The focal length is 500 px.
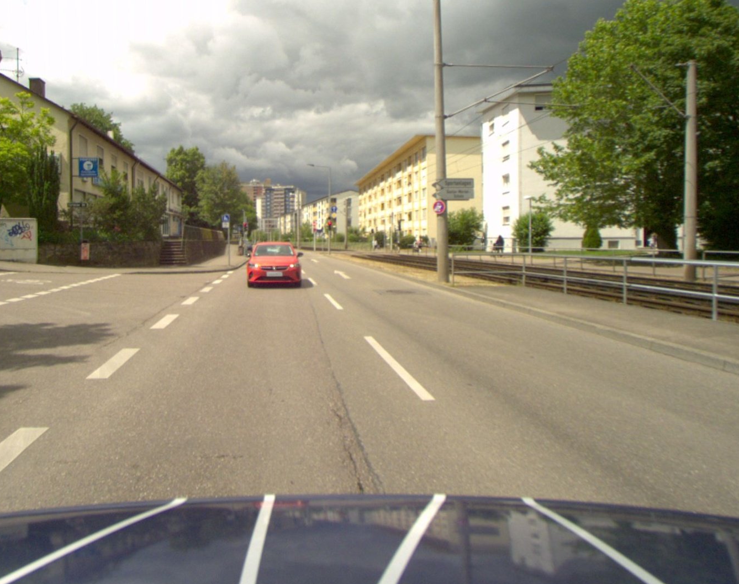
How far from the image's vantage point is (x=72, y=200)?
73.4 ft

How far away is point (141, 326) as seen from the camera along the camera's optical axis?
9.02 metres

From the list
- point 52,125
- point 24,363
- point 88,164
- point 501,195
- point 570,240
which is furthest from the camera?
point 501,195

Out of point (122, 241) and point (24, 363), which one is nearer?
point (24, 363)

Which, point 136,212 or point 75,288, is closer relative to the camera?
point 75,288

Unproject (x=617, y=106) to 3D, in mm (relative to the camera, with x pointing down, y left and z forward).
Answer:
(-9146, -11675, 26659)

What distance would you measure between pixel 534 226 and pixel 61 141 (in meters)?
30.6

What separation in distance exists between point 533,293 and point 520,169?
93.0 feet

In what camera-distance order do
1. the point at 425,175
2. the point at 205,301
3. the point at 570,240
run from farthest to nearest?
the point at 425,175 → the point at 570,240 → the point at 205,301

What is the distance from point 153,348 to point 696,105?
61.5 feet

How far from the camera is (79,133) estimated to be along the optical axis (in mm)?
23244

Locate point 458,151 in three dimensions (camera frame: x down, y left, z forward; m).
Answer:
(-17.59, -10.35, 64.62)

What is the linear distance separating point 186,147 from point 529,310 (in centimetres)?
6567

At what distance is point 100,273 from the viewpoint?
59.1 feet

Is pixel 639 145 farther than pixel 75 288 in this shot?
Yes

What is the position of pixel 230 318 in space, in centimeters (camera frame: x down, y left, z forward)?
(55, 295, 1013)

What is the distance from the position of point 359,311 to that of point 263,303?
2658mm

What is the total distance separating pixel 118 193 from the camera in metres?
21.6

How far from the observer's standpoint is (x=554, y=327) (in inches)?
367

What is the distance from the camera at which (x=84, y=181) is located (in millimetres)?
24092

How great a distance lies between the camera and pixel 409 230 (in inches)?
2946

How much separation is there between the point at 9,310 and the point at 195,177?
6173cm

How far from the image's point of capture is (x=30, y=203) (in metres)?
17.8
